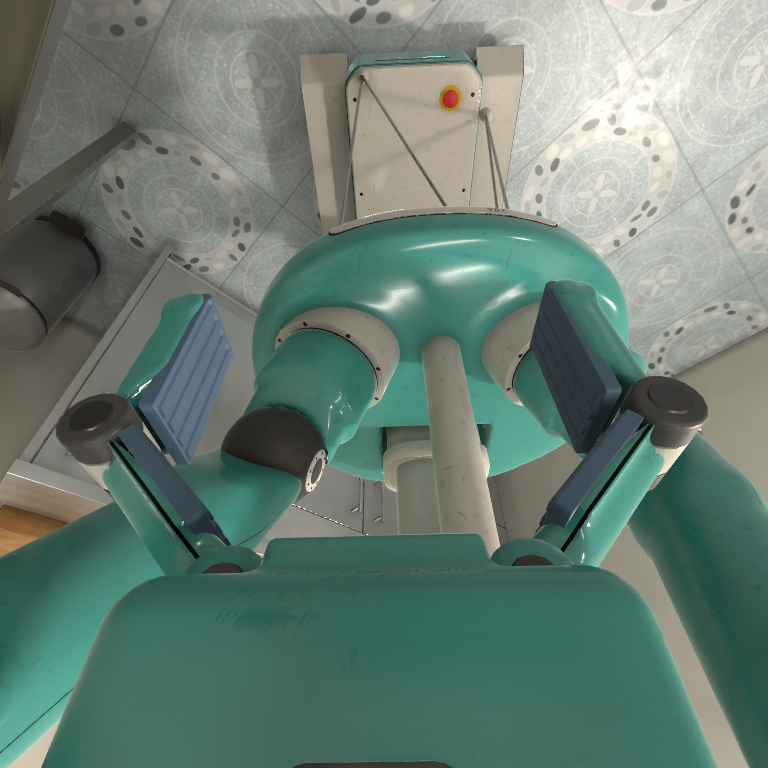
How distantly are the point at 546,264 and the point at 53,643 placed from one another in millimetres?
521

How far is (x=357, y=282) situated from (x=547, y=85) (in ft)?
3.274

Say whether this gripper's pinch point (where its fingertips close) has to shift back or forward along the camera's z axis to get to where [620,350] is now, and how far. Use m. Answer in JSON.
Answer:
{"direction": "back", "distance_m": 0.032}

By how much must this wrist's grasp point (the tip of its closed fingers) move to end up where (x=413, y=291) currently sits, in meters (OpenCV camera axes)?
(0.037, -0.090, 0.383)

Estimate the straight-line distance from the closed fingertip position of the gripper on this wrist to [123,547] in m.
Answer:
0.224

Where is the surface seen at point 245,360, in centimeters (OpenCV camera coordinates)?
(-43.3, -7.3, 136.0)

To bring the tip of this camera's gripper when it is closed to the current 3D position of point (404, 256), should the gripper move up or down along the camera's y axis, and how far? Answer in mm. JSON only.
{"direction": "up", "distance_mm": 124}

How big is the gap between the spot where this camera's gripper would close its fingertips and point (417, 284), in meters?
0.392

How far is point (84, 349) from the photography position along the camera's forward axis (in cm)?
160.9

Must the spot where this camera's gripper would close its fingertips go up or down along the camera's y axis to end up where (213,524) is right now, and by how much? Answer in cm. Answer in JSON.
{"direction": "down", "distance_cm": 4.7}

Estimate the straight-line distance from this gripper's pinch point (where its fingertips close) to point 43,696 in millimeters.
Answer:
229

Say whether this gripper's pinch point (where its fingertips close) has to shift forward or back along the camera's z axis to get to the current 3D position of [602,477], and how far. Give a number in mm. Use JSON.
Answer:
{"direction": "back", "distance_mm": 56}

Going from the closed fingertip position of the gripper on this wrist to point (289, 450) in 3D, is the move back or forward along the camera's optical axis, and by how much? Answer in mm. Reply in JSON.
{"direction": "forward", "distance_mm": 292}

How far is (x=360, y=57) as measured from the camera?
0.979 m

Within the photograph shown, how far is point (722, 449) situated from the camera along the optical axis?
1604 millimetres

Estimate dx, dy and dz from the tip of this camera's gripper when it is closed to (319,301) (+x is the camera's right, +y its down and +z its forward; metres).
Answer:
(-0.076, -0.079, 0.389)

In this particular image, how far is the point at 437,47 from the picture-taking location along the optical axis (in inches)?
41.79

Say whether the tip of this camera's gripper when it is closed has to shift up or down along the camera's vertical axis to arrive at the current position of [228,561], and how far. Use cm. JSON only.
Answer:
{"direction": "down", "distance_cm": 4.9}

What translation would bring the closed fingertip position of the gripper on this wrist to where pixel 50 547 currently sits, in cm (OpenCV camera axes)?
(-18.0, 10.9, 10.1)

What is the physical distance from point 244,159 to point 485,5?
2.342 feet
